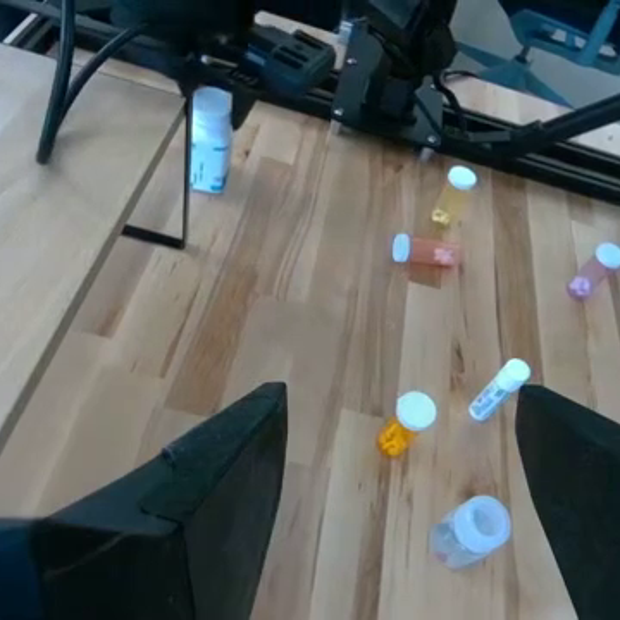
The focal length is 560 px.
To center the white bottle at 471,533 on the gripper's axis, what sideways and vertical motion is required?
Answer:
Right by 2.2 inches, down by 7.4 inches
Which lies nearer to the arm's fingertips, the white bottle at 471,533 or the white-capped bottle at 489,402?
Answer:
Nearer: the white bottle
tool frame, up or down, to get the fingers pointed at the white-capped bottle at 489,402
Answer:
Down
